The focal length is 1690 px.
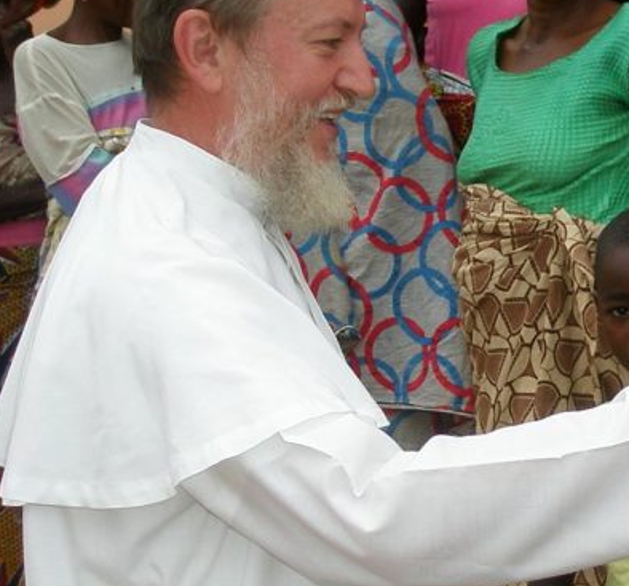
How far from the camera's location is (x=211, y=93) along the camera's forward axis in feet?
6.88

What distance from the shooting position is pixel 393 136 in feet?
13.2

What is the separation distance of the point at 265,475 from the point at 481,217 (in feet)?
6.36

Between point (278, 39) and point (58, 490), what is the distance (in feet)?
1.98

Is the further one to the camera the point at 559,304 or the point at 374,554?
the point at 559,304

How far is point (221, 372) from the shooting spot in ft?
5.81

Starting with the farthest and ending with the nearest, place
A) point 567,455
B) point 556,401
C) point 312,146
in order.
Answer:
1. point 556,401
2. point 312,146
3. point 567,455

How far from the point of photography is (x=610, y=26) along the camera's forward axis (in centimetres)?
358

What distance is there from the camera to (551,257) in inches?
137

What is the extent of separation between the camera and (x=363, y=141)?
400 cm

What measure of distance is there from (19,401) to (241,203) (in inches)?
14.0

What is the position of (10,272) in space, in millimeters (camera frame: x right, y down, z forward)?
(-903, -61, 5127)

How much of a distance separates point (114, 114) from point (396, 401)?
104 cm

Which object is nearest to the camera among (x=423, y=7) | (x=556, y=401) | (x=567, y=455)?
(x=567, y=455)

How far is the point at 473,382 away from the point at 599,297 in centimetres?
84

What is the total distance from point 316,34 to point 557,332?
1.53 m

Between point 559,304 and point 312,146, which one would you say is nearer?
point 312,146

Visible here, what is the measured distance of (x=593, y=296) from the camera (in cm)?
341

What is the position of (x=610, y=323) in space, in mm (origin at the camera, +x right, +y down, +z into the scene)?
(521, 53, 2938)

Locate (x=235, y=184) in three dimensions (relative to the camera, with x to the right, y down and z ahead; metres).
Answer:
(-0.10, -0.13, 2.07)

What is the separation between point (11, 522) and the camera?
17.1 feet

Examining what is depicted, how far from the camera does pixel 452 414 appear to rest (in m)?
4.03
